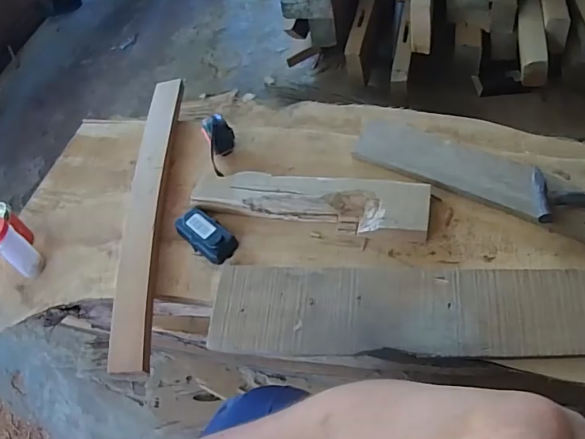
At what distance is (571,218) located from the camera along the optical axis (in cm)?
65.6

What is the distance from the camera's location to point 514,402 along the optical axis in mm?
124

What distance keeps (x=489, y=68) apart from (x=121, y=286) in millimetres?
1183

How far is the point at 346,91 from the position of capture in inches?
57.31

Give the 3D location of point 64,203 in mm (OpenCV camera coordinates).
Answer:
(-438, -37, 857)

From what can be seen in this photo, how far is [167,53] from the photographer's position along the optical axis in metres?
1.751

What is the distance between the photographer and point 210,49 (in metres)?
1.717

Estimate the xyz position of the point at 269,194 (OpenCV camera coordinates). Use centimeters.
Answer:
(-3.5, -3.8, 75.0)

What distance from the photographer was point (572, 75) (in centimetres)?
121.3

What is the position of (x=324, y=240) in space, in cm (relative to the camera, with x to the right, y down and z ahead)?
(4.7, 3.1, 70.9)

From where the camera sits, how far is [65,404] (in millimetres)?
1151

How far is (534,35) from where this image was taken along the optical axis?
3.592 ft

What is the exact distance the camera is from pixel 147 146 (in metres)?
0.853
